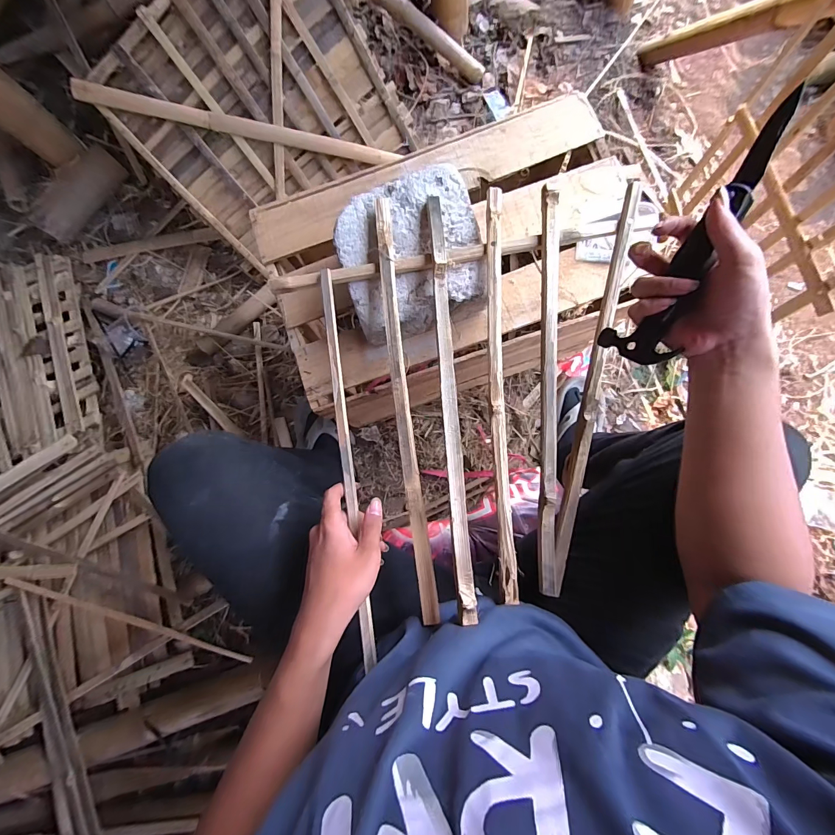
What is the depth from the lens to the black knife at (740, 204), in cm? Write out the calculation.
Edge pixels: (805, 86), (599, 347)
Actual span parallel to the image plane ≈ 30.4 cm
Apparent span = √((805 − 599)² + (347 − 86)²) = 333 px
Focal length ≈ 350 px
Depth = focal length × actual span ÷ apparent span = 350 × 30.4 ÷ 333 = 32.0 cm
